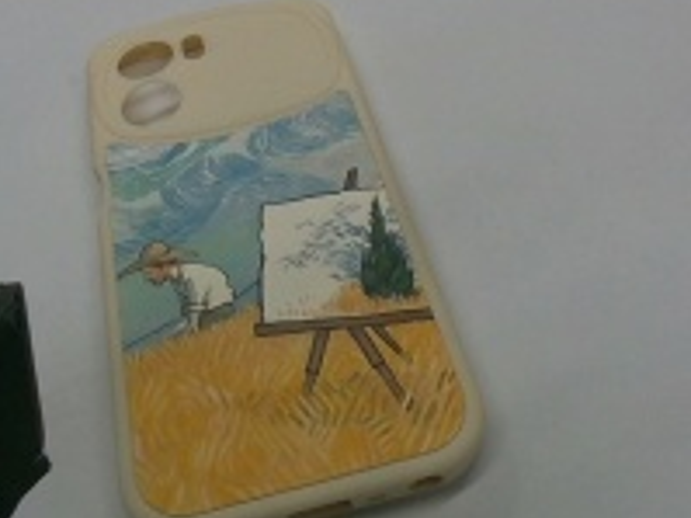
(1) At what distance from the camera does pixel column 553, row 238 appear?
Solution: 8.2 inches
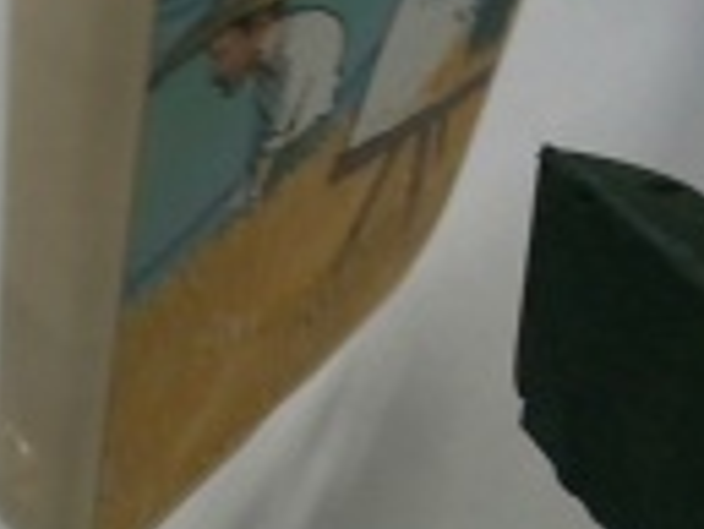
(2) At what distance from the camera does pixel column 673, row 357 appear?
Solution: 3.5 inches
